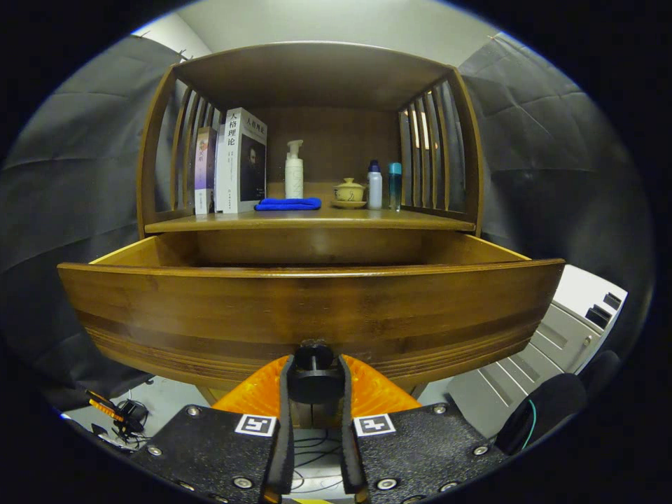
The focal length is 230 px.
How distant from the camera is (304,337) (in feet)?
0.481

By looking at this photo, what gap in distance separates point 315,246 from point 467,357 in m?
0.346

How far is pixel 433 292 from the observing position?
149 mm

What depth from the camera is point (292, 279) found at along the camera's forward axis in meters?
0.135

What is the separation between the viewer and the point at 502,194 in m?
0.875

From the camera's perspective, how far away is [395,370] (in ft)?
0.541

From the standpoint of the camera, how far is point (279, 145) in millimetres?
573

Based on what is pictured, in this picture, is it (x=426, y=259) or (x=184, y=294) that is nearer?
(x=184, y=294)

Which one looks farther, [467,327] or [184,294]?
[467,327]

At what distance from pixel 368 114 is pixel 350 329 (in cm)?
69.7

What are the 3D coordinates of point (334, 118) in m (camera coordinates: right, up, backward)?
(0.008, 0.453, -0.570)

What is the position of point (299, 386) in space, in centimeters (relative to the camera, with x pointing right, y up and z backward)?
(-2.0, -9.0, -11.0)

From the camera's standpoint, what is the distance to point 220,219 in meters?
0.305

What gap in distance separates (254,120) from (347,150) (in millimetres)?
285

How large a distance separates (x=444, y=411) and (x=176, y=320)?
0.179m

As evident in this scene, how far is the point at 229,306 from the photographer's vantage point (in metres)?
0.135

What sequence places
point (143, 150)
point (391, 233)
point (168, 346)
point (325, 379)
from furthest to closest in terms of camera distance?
point (391, 233)
point (143, 150)
point (168, 346)
point (325, 379)
